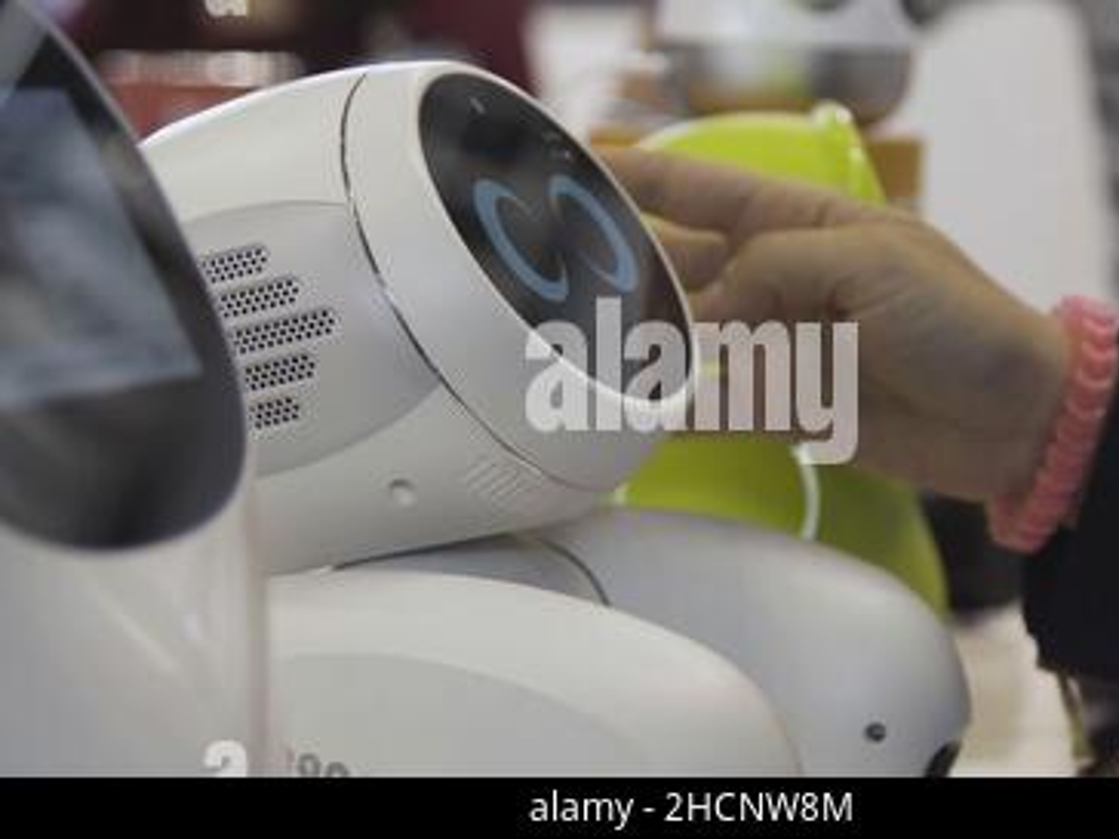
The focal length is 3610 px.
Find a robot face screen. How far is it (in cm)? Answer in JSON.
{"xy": [542, 216], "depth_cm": 85.5}
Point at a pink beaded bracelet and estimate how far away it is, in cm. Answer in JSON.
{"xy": [1068, 431], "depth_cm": 101.8}
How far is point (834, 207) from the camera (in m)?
1.00
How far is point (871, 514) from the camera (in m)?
1.06
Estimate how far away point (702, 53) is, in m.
1.25
